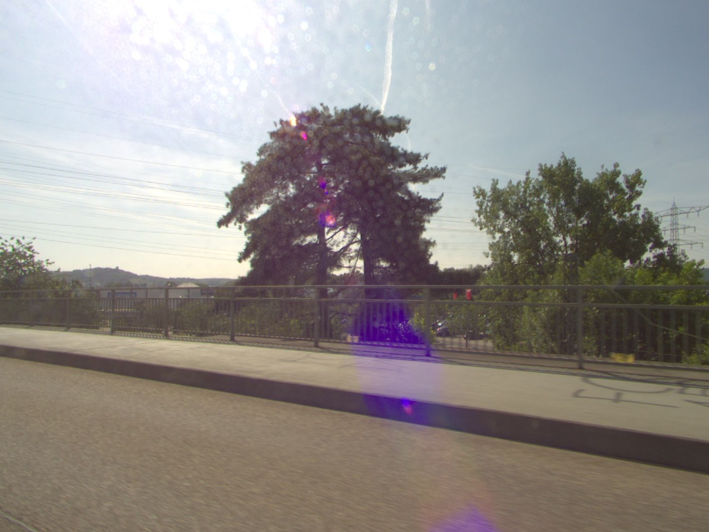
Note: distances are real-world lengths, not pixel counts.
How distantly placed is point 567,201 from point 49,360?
3775cm

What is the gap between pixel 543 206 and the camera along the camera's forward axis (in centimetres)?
4776

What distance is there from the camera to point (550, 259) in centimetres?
3583

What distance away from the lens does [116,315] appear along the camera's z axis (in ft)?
44.9

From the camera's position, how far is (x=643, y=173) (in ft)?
116

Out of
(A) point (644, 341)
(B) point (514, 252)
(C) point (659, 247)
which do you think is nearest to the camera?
(A) point (644, 341)

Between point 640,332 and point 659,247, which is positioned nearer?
point 640,332

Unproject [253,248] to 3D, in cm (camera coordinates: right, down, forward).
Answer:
(-297, -49, 1375)

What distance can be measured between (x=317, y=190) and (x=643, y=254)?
30751mm

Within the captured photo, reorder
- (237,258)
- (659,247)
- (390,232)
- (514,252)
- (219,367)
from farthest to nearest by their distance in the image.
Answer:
(514,252), (659,247), (390,232), (237,258), (219,367)

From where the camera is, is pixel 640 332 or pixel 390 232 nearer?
pixel 390 232

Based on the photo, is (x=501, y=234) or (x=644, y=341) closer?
(x=644, y=341)

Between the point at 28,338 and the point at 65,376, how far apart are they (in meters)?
4.93

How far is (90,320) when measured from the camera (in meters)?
14.4

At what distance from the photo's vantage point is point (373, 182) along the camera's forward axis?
48.2 ft

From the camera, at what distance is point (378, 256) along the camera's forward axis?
18415mm

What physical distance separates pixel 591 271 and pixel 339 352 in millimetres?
16056

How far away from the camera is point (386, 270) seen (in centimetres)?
1997

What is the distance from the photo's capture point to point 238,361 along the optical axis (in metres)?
7.77

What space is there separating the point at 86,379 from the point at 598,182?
127 ft

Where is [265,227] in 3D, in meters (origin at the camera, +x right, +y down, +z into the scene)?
(-2.69, -1.12, 14.11)

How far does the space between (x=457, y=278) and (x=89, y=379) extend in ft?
41.1

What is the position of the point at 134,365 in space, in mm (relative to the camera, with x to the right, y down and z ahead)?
(-3720, 1619, 7905)
